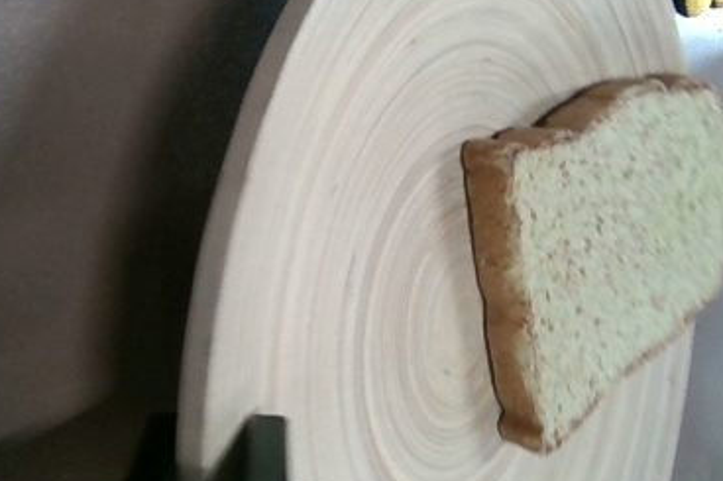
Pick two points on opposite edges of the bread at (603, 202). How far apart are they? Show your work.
Actual span ≈ 11.4 cm
Endpoints: (587, 86), (628, 372)
Apparent span = √((628 − 587)² + (372 − 86)²) = 289 px
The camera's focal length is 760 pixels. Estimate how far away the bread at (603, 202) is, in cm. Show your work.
Distance from the camera = focal length × actual span ÷ apparent span = 760 × 11.4 ÷ 289 = 30.0 cm
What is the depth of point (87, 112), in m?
0.157
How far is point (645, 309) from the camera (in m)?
0.309
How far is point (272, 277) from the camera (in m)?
0.165
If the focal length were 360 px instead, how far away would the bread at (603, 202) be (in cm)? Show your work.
Distance from the camera = focal length × actual span ÷ apparent span = 360 × 11.4 ÷ 289 = 14.2 cm
